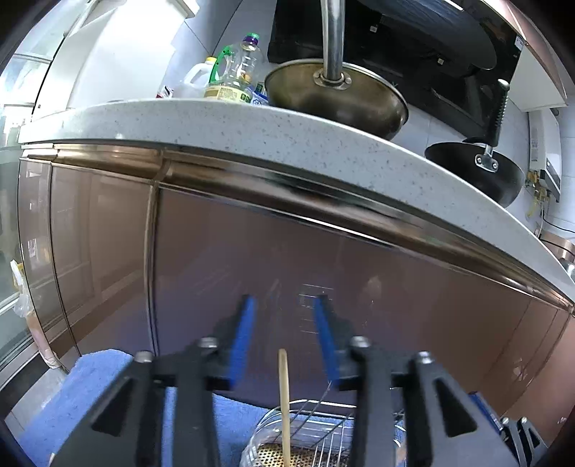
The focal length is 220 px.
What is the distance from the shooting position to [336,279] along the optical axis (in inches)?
7.37

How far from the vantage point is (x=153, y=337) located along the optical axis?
229 mm

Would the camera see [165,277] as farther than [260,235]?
Yes

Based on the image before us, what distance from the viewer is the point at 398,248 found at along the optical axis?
175 mm

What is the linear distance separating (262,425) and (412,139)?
890 mm

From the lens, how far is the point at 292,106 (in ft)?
1.21

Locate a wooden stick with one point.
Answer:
(284,405)

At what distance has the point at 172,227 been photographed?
0.19 meters

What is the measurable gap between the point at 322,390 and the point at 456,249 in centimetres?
22.3

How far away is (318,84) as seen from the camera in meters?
0.29

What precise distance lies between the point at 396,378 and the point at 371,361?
1.6 centimetres

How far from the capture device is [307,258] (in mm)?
184

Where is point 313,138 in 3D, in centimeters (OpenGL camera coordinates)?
(2.1, 7.7, -15.1)

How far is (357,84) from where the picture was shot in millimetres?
279

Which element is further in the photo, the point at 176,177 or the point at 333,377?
the point at 176,177

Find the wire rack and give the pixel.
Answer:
(323,431)

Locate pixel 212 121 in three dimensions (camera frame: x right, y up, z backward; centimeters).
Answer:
(-5.8, 9.7, -15.2)

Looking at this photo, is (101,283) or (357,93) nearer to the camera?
(101,283)

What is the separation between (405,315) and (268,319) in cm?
13.9
